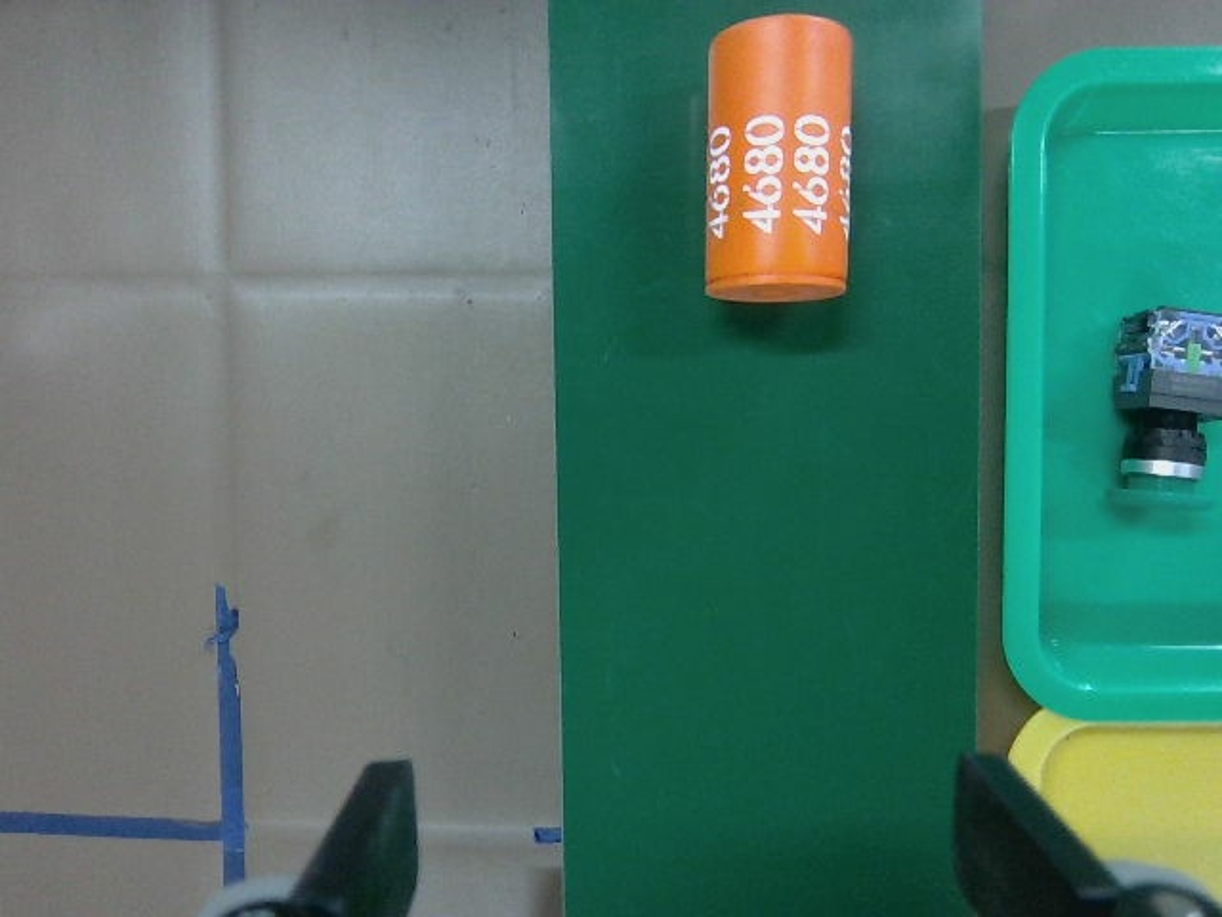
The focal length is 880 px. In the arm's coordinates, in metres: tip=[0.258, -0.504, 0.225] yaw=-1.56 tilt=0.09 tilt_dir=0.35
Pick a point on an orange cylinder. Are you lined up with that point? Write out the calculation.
Orange cylinder: at (778, 67)
Where the gripper would land: (663, 616)
Gap right in the picture ≈ 0.036 m
Gap up in the picture ≈ 0.177 m
Picture right, in the arm's axes = (cos(yaw), sin(yaw)) = (cos(-1.56), sin(-1.56)) = (0.011, -1.000)
Picture up, in the arm's axes = (-sin(yaw), cos(yaw)) = (1.000, 0.011)
Move = gap right × picture right + gap up × picture up = 0.036 × (0.011, -1.000) + 0.177 × (1.000, 0.011) = (0.177, -0.034) m
New position = tip + move = (0.258, -0.504) + (0.177, -0.034) = (0.435, -0.538) m
Length of the move = √(0.177² + (-0.034)²) = 0.180 m
Lined up (within 0.02 m)? 0.180 ≥ 0.02, so no
